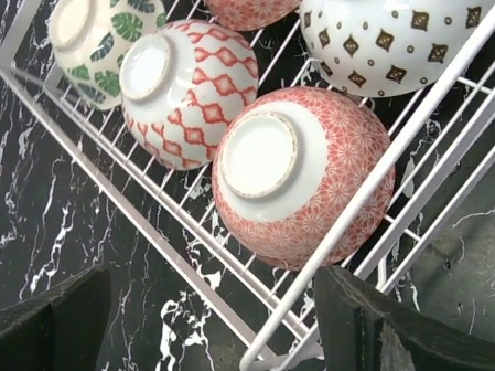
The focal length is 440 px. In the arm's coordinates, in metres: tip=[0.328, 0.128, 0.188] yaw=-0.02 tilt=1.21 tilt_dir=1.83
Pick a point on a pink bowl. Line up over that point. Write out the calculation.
Pink bowl: at (318, 161)
Where the gripper would land: (371, 298)
Error right in the picture ≈ 0.007 m, ignoring height (the point only appears left of the landing spot because of the viewpoint)
Error up in the picture ≈ 0.064 m
Picture right, in the arm's axes = (cos(yaw), sin(yaw)) = (cos(-0.02), sin(-0.02)) = (1.000, -0.020)
Picture up, in the arm's axes = (-sin(yaw), cos(yaw)) = (0.020, 1.000)
Move = error right × picture right + error up × picture up = 0.007 × (1.000, -0.020) + 0.064 × (0.020, 1.000) = (0.008, 0.064) m
New position = tip + move = (0.328, 0.128) + (0.008, 0.064) = (0.336, 0.192) m
Distance to move = √(0.008² + 0.064²) = 0.064 m
Lined up before moving (within 0.02 m)? 0.064 ≥ 0.02, so no
